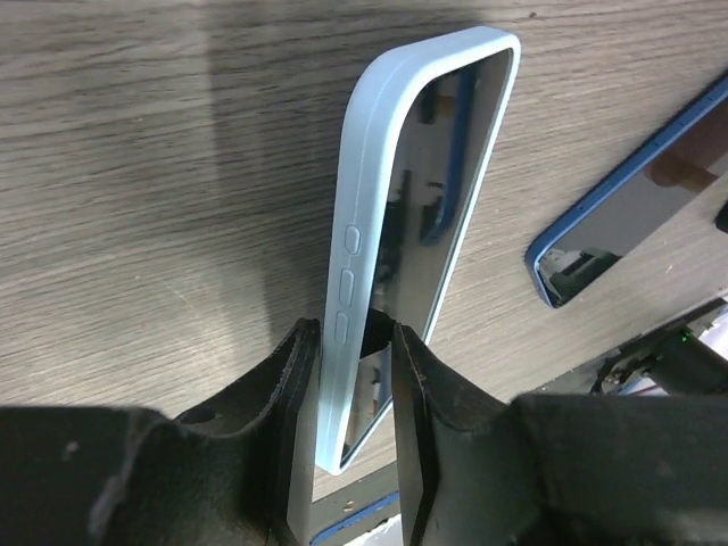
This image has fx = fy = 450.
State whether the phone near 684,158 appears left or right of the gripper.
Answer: To bring the tool in line with the phone near 684,158, nudge it right.
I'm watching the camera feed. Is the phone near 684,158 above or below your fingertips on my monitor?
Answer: The phone near 684,158 appears above the fingertips in the camera image.
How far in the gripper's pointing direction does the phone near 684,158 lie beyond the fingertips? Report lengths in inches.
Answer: The gripper's remaining advance to be level with the phone near 684,158 is 4.0 inches.
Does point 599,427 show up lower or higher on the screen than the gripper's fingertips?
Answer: Point 599,427 is lower in the photo.
